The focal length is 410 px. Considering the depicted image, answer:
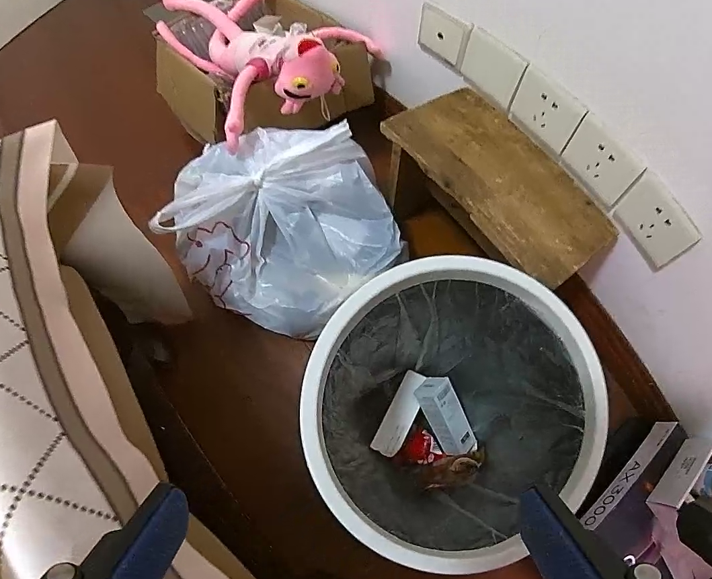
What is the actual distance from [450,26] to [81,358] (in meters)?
0.538

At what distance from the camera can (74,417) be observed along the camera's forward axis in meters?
0.193

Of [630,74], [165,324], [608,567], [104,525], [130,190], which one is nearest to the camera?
[608,567]

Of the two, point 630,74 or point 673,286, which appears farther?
point 673,286

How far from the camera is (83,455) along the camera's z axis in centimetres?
17.3

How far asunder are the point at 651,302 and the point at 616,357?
0.135 m

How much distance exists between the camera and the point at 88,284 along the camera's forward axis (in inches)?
16.88

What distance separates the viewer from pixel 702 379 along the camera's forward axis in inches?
15.40

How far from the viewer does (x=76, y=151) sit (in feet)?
2.552

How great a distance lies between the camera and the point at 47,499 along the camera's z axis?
5.12 inches

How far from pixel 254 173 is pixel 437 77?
0.299 meters

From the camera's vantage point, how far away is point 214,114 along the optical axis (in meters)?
0.566

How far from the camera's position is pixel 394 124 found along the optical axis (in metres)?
0.473

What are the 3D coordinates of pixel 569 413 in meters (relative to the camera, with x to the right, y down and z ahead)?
(0.189, 0.101, 0.318)

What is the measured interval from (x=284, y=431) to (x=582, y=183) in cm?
50.6

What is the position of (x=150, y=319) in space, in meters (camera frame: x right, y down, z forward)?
(-0.304, 0.035, 0.559)

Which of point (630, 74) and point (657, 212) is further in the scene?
point (657, 212)

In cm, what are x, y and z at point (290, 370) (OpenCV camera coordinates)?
(-9.3, 11.4, 57.0)

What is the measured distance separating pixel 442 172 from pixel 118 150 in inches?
28.14

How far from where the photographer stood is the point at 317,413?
284mm

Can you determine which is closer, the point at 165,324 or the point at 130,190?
the point at 165,324

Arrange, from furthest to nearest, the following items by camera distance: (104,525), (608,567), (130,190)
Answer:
(130,190), (104,525), (608,567)

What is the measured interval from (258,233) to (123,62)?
88.0 centimetres
